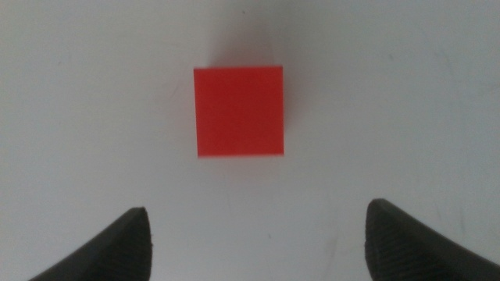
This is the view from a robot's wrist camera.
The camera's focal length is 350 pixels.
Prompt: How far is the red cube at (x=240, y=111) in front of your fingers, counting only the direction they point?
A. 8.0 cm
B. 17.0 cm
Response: A

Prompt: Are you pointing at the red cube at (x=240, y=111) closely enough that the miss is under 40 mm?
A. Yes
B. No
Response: A

